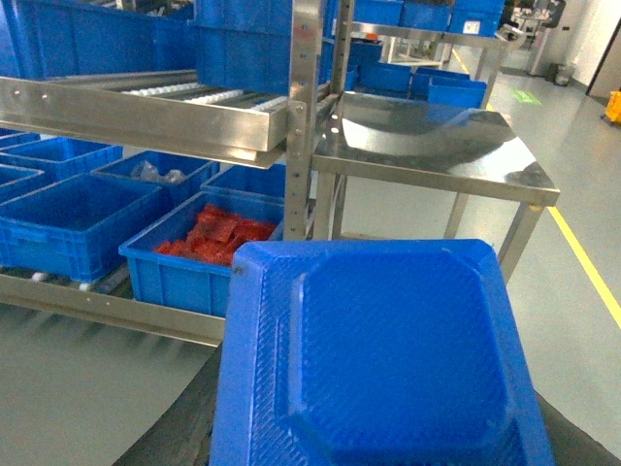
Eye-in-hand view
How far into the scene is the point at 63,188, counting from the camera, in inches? 52.2 in.
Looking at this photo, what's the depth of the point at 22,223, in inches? 40.6 in.
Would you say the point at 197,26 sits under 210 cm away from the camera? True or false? True.
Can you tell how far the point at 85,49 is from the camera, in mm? 895 mm.
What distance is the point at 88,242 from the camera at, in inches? 41.3 in.
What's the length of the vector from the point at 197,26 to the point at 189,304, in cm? 74.9 cm.
